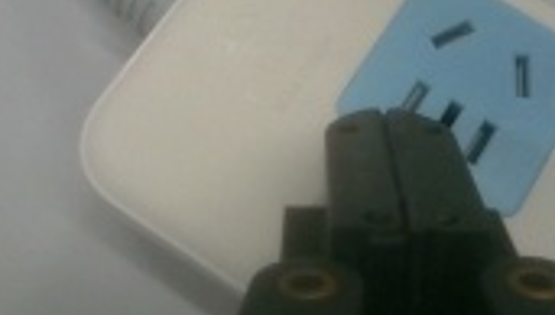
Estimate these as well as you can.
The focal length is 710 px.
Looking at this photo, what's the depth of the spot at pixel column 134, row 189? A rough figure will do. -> 114 mm
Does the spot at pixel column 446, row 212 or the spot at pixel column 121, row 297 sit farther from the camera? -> the spot at pixel column 121, row 297
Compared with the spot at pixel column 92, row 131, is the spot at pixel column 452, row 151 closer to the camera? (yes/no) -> yes
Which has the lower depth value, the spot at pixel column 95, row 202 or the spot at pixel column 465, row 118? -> the spot at pixel column 465, row 118
